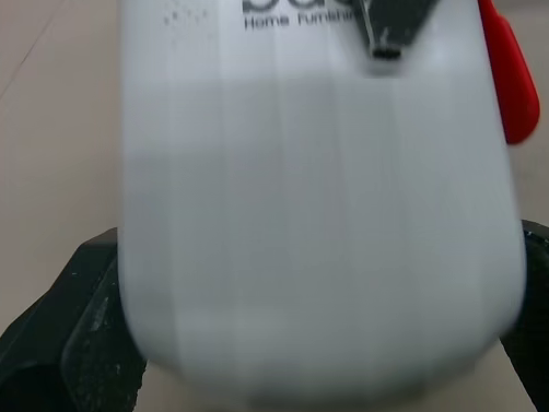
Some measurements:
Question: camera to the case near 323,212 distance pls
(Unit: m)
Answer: 0.062 m

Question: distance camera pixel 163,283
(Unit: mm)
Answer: 63 mm

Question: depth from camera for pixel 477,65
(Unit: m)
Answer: 0.068 m

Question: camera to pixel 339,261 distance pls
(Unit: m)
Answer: 0.060 m

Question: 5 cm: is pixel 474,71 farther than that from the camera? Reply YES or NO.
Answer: YES

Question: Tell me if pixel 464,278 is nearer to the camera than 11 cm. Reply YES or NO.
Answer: YES

